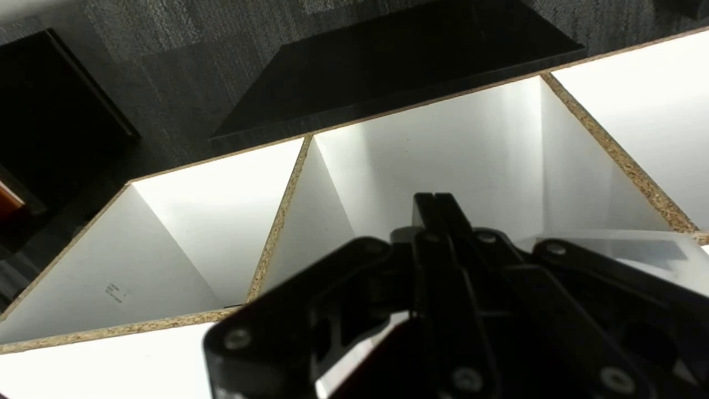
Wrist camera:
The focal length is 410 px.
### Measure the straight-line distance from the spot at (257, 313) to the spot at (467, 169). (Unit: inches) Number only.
19.6

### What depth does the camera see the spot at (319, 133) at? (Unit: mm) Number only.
541

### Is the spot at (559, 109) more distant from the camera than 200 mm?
Yes.

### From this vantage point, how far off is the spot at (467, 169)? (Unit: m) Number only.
0.554

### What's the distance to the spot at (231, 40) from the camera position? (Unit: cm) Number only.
96.1

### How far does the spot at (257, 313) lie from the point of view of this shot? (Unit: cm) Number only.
9.2

